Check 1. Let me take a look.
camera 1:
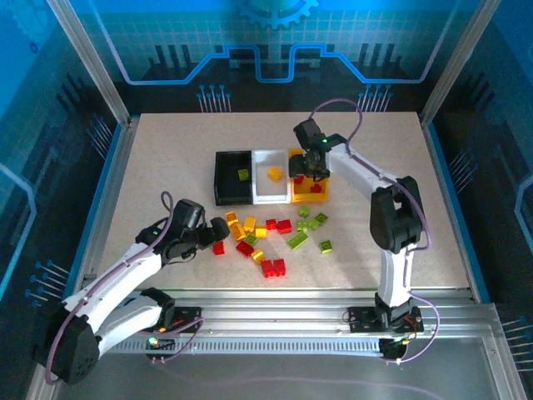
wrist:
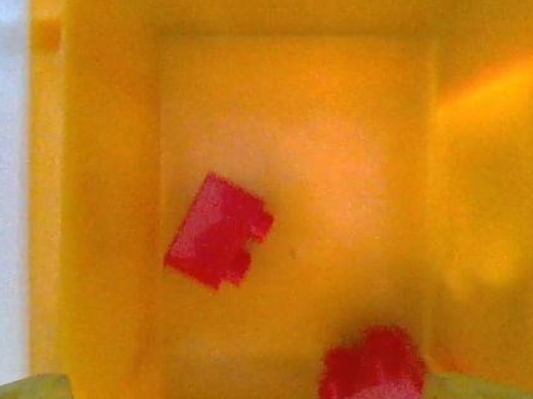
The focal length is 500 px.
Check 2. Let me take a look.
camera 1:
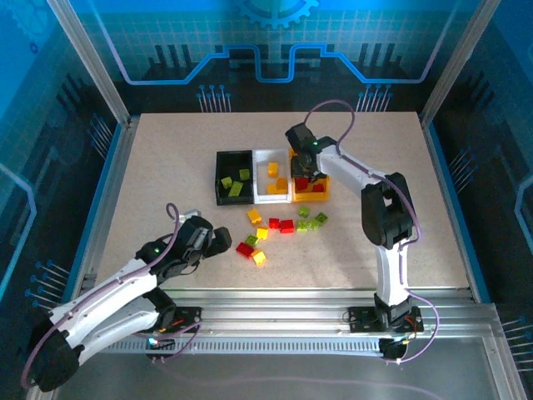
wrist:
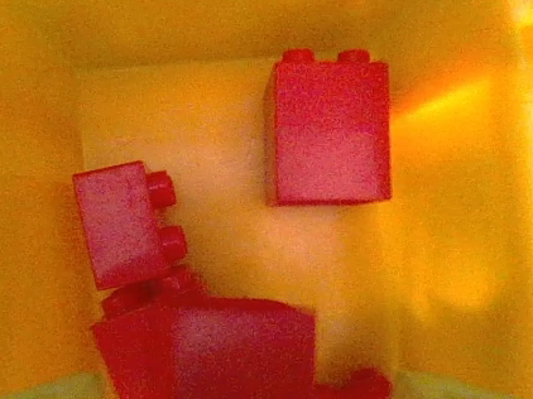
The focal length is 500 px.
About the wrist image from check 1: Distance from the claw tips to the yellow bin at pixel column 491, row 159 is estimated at 9.2 centimetres.
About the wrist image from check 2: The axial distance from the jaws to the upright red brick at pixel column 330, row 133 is 6.1 centimetres.
